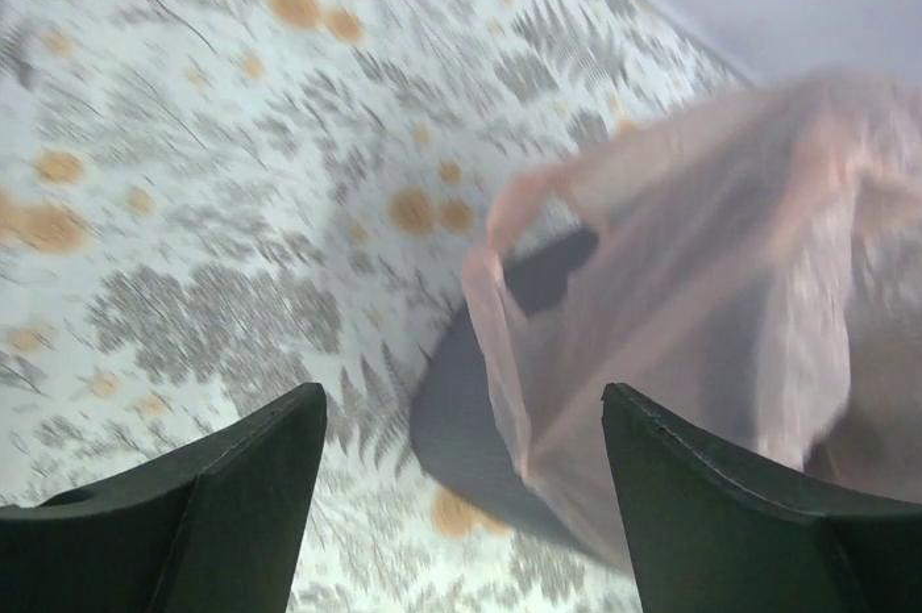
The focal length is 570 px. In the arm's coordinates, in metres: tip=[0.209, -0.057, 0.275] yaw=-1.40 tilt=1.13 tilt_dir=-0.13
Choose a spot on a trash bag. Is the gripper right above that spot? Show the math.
Trash bag: at (800, 297)
Going straight down, the gripper lands at: (260, 403)
Gap right in the image ≈ 0.101 m
Gap up in the image ≈ 0.029 m
Image right, in the arm's axes = (cos(yaw), sin(yaw)) = (cos(-1.40), sin(-1.40)) = (0.170, -0.985)
Image up, in the arm's axes = (-sin(yaw), cos(yaw)) = (0.985, 0.170)
Move = gap right × image right + gap up × image up = 0.101 × (0.170, -0.985) + 0.029 × (0.985, 0.170) = (0.046, -0.095) m
Target = tip + move = (0.209, -0.057) + (0.046, -0.095) = (0.255, -0.152) m
Length of the move = √(0.046² + (-0.095)²) = 0.106 m
Lined up (within 0.02 m)? 0.106 ≥ 0.02, so no
